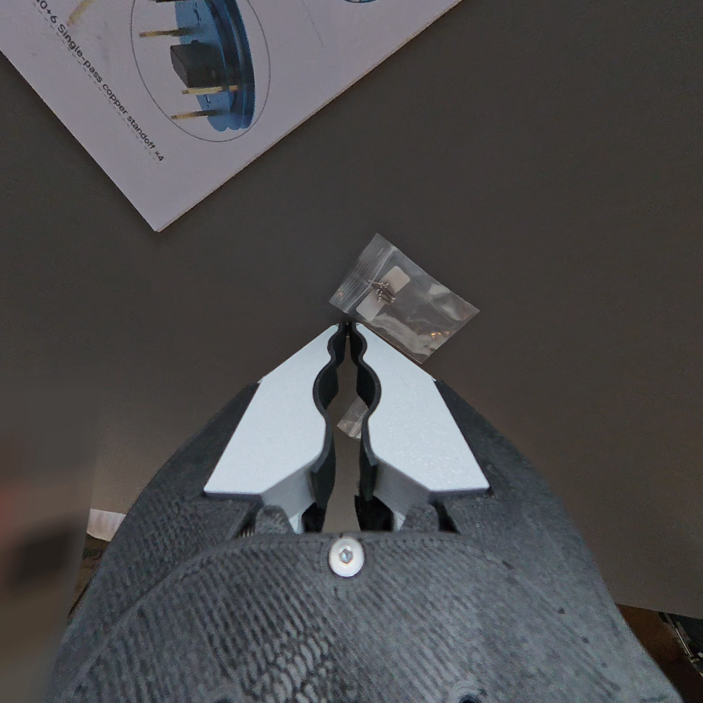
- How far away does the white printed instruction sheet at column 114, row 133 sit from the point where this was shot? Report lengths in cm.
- I'd estimate 11.2 cm.
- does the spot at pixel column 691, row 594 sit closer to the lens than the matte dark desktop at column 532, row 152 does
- No.
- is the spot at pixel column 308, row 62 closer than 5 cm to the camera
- No.
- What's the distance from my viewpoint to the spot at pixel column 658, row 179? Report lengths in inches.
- Around 4.7 in.
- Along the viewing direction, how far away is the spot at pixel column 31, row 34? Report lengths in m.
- The spot at pixel column 31, row 34 sits about 0.098 m away.
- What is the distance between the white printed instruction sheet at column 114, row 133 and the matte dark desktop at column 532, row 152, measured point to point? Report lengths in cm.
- Around 16.1 cm.
